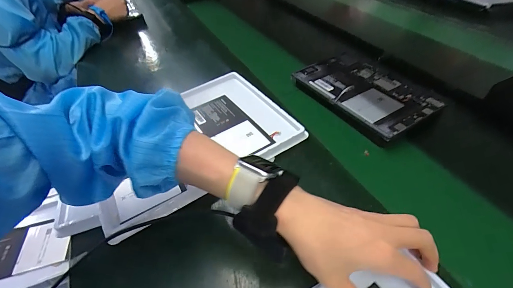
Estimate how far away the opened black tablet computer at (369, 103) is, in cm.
51.6
